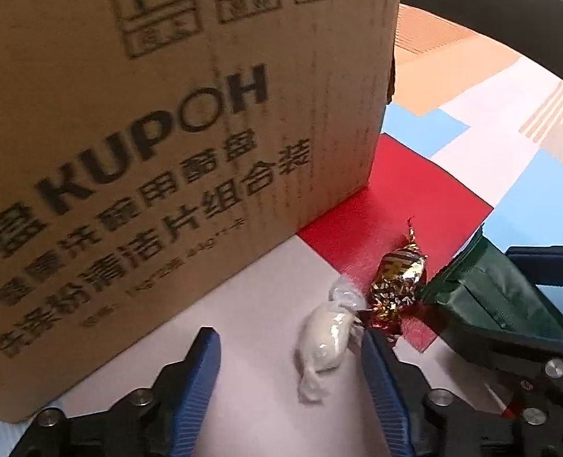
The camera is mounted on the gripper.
What distance separates the surface at 298,147 from the camera? A rough figure will do. Tell me briefly.
Answer: 113 mm from the camera.
Depth of the surface at 305,250 minus depth of the surface at 367,83? A rough figure will do. Answer in a sentence.
Answer: I'd say 44 mm.
Estimate how far from the lens the surface at 553,346 is. A rough figure will do. Tell me briefly.
Answer: Looks like 72 mm.
how far is it the surface at 298,147 to the surface at 305,250
A rough figure will do. Tell me briefly.
Answer: 57 mm or so.
How far does the camera sit from the surface at 88,429? A rough figure will do. Tell me briefly.
Answer: 63 mm from the camera.
Less than 260 mm from the camera: is that where the surface at 401,208 is? Return a boolean.
Answer: true
